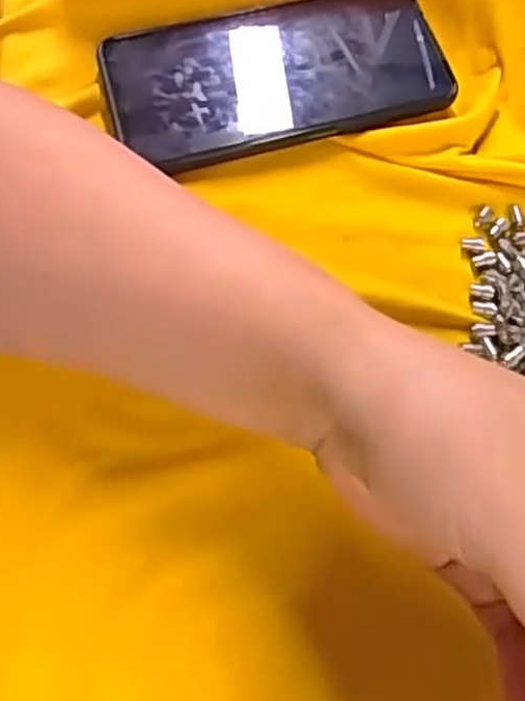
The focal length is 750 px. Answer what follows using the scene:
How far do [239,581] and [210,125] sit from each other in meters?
0.18

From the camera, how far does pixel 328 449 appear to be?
23.7cm

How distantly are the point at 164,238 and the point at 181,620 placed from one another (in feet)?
0.40

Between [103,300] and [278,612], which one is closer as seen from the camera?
[103,300]

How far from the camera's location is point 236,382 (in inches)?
9.47

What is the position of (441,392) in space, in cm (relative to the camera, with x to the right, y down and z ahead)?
(4.9, 1.0, 21.2)

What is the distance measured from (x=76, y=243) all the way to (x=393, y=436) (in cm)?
11.2

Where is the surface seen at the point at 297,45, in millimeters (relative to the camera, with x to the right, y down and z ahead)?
(17, -147, 342)

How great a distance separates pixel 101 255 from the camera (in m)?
0.24

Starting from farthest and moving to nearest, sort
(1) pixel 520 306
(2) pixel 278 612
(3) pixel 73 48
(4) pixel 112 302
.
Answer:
(3) pixel 73 48
(1) pixel 520 306
(2) pixel 278 612
(4) pixel 112 302

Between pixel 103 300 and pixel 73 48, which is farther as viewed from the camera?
pixel 73 48

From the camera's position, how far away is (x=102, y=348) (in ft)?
0.84

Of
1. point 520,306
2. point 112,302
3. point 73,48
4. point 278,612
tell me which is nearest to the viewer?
point 112,302

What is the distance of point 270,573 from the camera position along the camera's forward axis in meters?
0.28

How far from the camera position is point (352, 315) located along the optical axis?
228 mm

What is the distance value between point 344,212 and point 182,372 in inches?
4.93

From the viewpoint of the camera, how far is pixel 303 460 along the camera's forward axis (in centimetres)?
28.8

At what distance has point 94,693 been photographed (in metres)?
0.26

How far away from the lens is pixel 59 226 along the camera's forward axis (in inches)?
9.30

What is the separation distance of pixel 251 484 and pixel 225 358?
2.53 inches

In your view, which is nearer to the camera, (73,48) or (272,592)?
(272,592)

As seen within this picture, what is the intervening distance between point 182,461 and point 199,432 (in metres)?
0.01

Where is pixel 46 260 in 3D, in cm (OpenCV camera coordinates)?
(-6.9, -3.0, 24.1)
